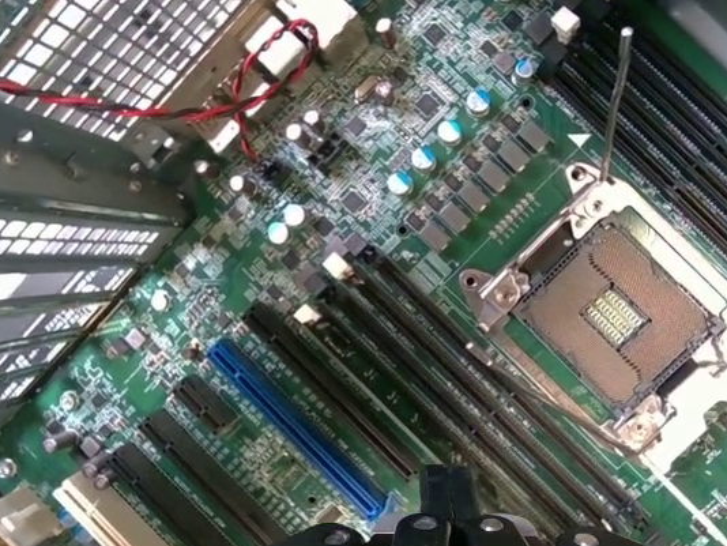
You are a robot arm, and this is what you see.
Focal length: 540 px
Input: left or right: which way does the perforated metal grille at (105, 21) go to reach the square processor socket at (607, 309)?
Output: right
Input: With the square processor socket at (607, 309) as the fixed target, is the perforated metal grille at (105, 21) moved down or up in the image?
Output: down
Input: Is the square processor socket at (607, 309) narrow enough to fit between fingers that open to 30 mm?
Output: no
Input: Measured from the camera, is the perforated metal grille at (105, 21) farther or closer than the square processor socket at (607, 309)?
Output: closer
